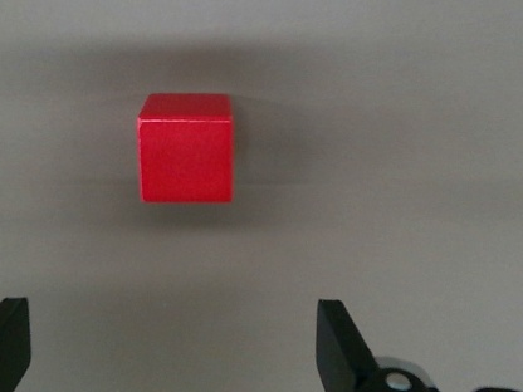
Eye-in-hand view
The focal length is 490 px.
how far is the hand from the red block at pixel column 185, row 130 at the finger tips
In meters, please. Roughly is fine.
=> Approximately 0.10m.
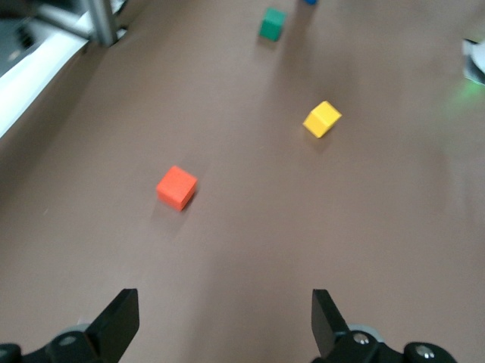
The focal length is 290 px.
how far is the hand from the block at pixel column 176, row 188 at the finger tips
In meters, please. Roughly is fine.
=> Approximately 0.35m.
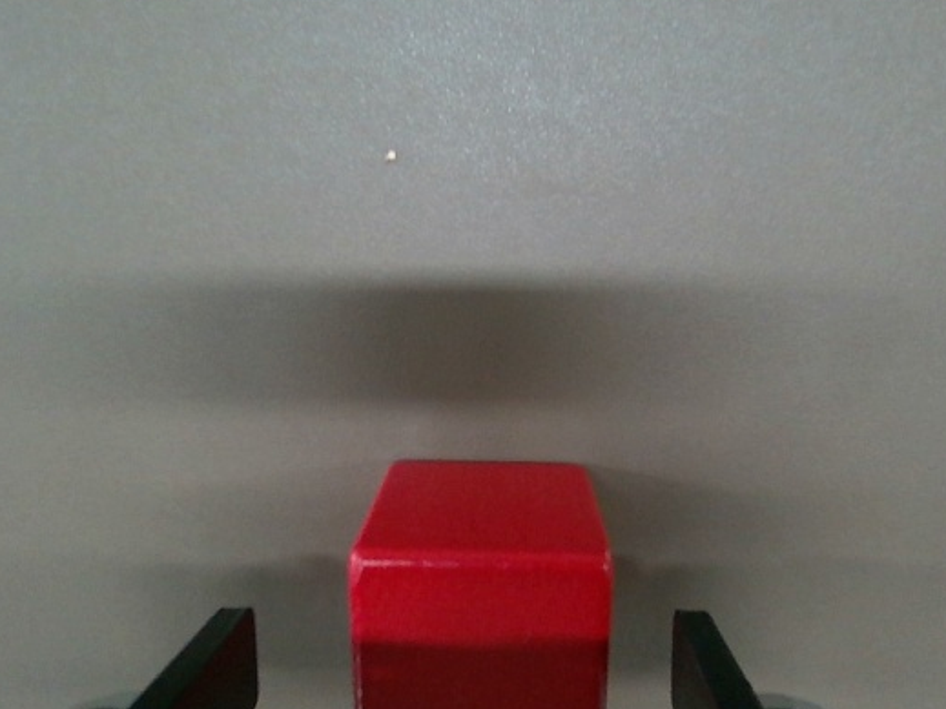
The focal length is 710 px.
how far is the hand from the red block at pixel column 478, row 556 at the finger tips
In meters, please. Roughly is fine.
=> Approximately 0.04m.
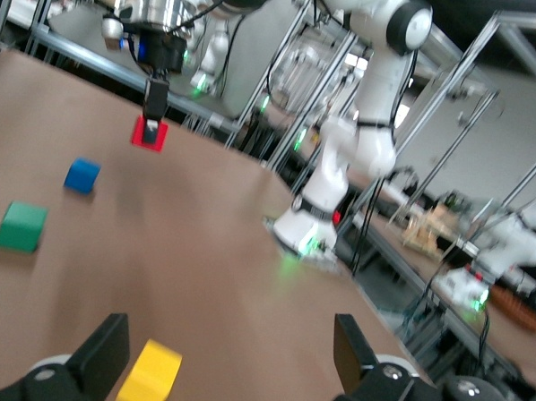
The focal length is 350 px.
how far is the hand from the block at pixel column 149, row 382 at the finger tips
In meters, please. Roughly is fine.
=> Approximately 0.30m.
